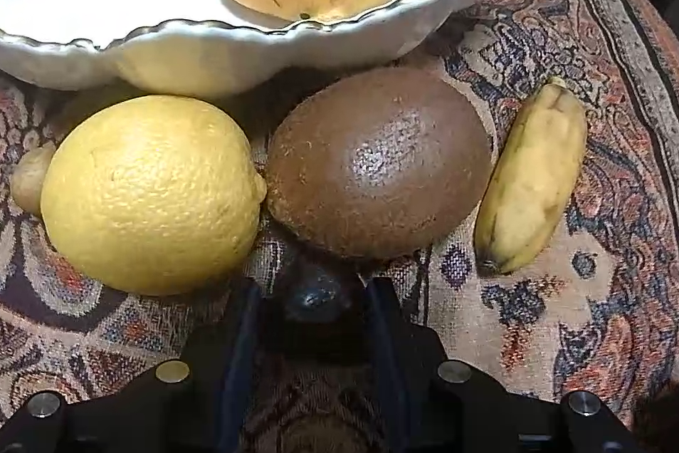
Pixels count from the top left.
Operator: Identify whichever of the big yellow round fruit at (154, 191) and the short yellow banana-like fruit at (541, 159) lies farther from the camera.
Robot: the short yellow banana-like fruit
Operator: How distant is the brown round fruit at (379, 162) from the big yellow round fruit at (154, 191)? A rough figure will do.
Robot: 5 cm
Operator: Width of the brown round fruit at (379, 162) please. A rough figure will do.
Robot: 6 cm
